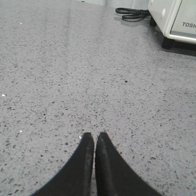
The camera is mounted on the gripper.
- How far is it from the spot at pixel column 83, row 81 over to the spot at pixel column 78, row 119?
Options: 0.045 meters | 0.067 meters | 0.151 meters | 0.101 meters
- 0.067 meters
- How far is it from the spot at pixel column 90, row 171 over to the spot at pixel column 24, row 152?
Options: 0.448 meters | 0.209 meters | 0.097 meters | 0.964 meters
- 0.097 meters
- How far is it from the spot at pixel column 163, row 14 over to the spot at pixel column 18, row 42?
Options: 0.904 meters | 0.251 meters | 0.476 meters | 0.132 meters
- 0.251 meters
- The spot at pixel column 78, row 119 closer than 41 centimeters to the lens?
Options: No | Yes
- Yes
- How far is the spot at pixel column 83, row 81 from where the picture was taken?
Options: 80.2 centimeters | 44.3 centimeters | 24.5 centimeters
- 24.5 centimeters
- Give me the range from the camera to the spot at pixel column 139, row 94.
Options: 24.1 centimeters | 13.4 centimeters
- 24.1 centimeters
